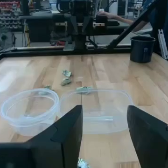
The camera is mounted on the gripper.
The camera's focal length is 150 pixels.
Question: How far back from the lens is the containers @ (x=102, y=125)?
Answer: ~13.8 inches

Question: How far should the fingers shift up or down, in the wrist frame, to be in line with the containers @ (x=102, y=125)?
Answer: down by 5.9 inches

